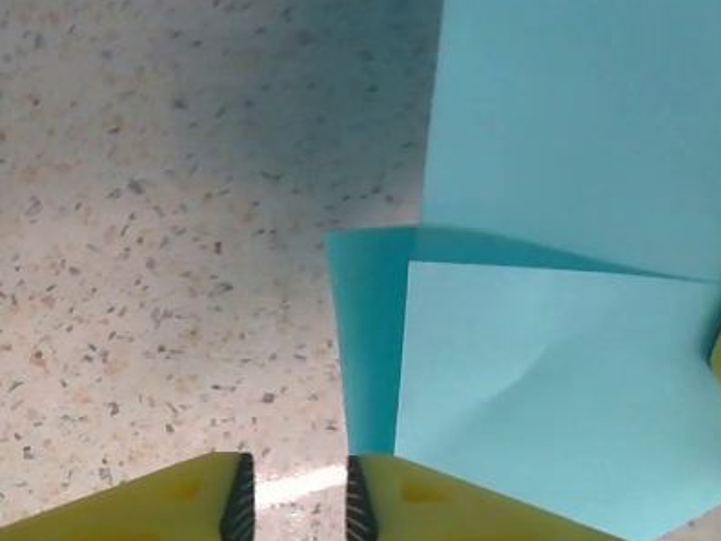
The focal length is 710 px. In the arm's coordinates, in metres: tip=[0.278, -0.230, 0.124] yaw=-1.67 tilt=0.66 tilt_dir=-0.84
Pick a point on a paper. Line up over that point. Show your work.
Paper: pixel (638, 64)
Where the gripper would land: (113, 351)
Offset right in the image ~ 0.064 m
Offset up in the image ~ 0.062 m
Image right, in the arm's axes = (cos(yaw), sin(yaw)) = (cos(-1.67), sin(-1.67)) = (-0.099, -0.995)
Image up, in the arm's axes = (-sin(yaw), cos(yaw)) = (0.995, -0.099)
Move = offset right * image right + offset up * image up = 0.064 * (-0.099, -0.995) + 0.062 * (0.995, -0.099) = (0.055, -0.070) m
Target = tip + move = (0.278, -0.230) + (0.055, -0.070) = (0.333, -0.300) m
Length of the move = sqrt(0.055**2 + (-0.070)**2) = 0.089 m
Lined up to begin with (within 0.02 m)? 0.089 >= 0.02, so no
